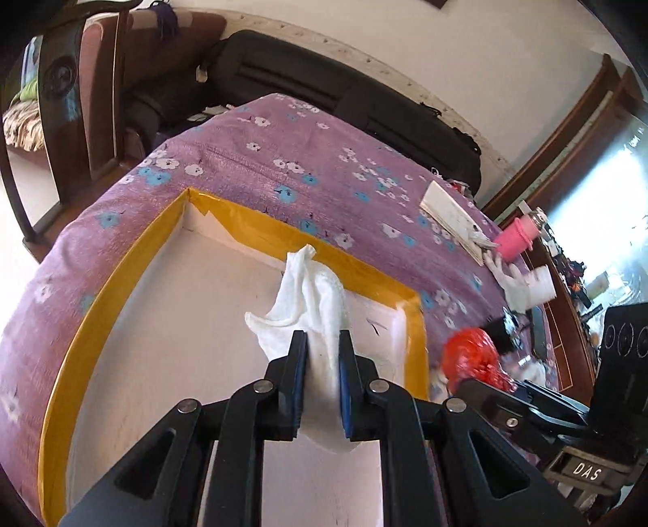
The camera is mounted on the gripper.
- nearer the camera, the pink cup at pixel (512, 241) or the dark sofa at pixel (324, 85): the pink cup
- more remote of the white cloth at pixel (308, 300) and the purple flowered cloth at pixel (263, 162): the purple flowered cloth
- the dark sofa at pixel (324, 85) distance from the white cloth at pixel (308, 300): 143 centimeters
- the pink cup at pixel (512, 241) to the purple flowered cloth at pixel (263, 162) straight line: 63 centimeters
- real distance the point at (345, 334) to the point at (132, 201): 22 centimeters
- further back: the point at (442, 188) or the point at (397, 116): the point at (397, 116)
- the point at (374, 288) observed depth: 23 centimeters
